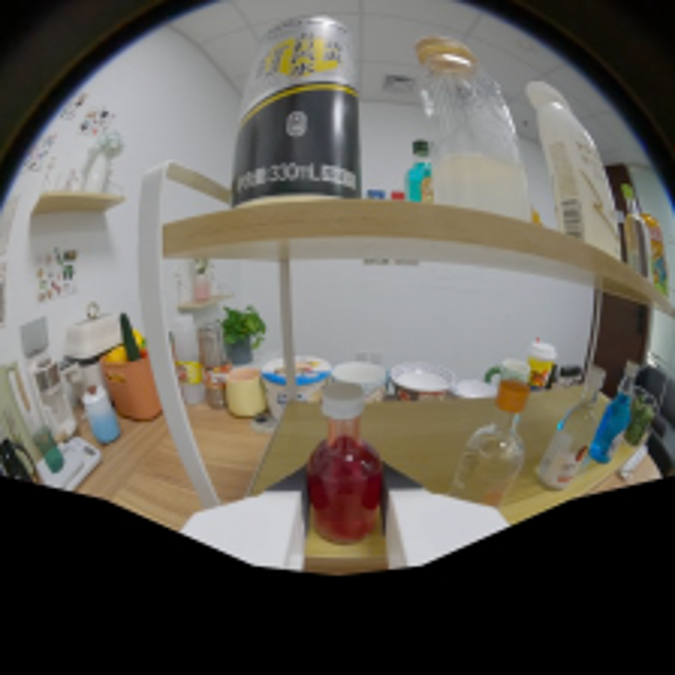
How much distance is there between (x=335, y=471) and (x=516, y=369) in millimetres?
629

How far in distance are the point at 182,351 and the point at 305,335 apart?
4.740 feet

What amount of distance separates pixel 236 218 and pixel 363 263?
1844 mm

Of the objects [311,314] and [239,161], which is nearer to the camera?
[239,161]

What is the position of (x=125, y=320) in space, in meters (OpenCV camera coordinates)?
(-0.425, -0.037, 0.396)

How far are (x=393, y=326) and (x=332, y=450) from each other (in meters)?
1.880

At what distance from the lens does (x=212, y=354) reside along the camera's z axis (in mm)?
536

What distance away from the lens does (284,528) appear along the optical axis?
0.219 feet

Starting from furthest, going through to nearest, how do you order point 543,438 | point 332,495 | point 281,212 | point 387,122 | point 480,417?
point 387,122 > point 480,417 > point 543,438 > point 332,495 > point 281,212

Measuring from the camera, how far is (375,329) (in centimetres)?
194.3

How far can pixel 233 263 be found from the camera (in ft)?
5.657

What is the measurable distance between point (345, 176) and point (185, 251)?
6.1 centimetres

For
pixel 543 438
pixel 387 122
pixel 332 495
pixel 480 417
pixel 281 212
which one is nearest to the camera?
pixel 281 212

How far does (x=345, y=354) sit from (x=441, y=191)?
6.279 ft

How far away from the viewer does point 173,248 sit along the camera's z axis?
0.233 ft

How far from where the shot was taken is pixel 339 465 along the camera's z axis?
0.322 ft

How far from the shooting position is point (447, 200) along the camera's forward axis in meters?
0.092

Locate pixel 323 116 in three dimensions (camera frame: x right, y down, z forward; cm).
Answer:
(-0.5, -8.2, 7.0)

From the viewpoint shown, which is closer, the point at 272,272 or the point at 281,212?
the point at 281,212

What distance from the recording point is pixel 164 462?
36.0 centimetres

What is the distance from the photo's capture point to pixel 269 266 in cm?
185.6

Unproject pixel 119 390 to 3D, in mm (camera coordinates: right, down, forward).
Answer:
(-499, 116, 433)

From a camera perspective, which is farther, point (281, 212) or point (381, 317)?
point (381, 317)
